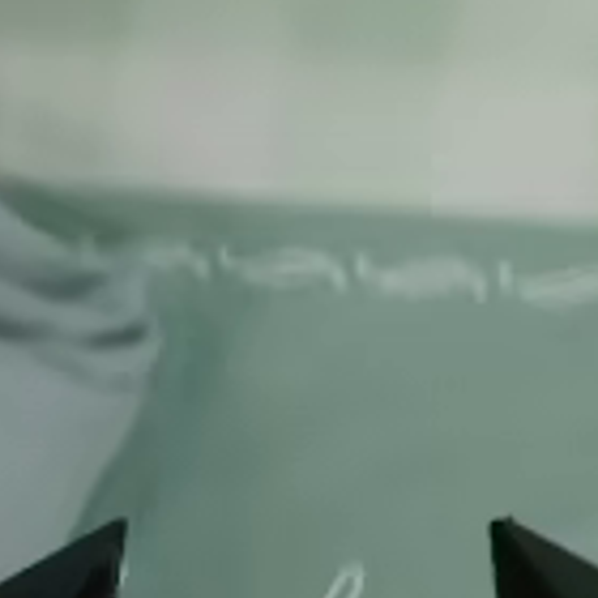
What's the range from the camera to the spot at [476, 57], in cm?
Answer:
25.9 cm
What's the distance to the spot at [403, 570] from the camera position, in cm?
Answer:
26.7 cm
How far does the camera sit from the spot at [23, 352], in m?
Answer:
0.273 m
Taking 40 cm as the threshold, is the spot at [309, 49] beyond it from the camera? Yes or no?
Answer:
no
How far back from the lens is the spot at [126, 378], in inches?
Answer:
10.7 in
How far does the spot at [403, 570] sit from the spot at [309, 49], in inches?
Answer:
5.7 in
